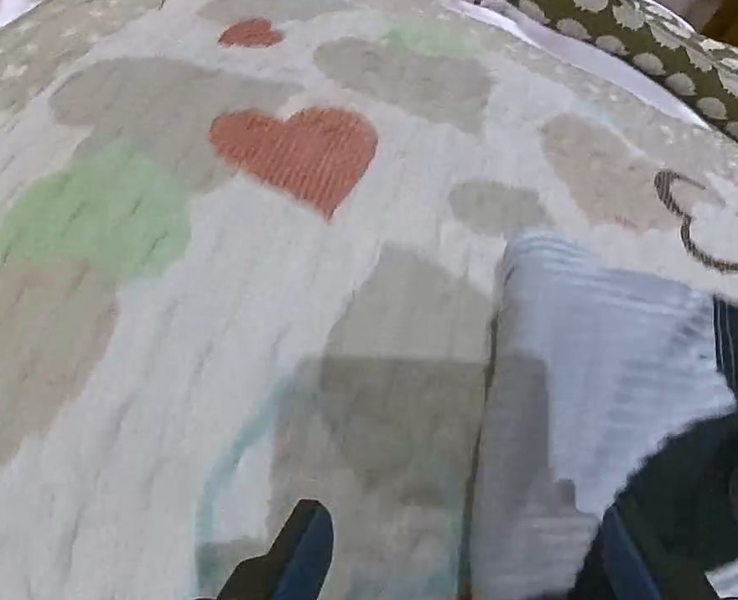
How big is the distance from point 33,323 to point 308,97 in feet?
0.66

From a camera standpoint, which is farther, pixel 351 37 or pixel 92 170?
pixel 351 37

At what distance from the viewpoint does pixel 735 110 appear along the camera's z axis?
0.49m

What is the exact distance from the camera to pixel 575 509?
143 mm

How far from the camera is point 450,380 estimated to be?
20.3 cm

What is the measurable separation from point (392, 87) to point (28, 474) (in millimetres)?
298

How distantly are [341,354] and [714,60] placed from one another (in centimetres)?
61.4

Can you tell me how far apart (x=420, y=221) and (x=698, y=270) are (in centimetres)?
20.7

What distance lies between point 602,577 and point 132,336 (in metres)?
0.18

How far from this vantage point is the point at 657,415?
0.15 metres

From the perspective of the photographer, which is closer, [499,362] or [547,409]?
[547,409]

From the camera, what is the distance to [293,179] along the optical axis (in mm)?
252

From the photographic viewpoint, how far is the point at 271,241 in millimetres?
226

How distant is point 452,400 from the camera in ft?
0.65

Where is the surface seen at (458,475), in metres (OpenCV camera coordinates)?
(0.032, 0.064, 0.178)

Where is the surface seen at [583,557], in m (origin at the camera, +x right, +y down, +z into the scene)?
(0.063, 0.077, 0.131)

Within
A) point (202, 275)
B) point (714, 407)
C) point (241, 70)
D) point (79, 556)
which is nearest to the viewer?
point (79, 556)

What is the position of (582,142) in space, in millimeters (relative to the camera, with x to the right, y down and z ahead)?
(155, -124, 355)

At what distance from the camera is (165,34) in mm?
312

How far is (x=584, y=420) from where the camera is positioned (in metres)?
0.16

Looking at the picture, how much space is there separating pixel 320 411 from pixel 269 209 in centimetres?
10.3

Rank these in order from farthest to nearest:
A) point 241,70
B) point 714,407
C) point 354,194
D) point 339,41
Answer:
1. point 339,41
2. point 241,70
3. point 354,194
4. point 714,407

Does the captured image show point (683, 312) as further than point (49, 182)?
No
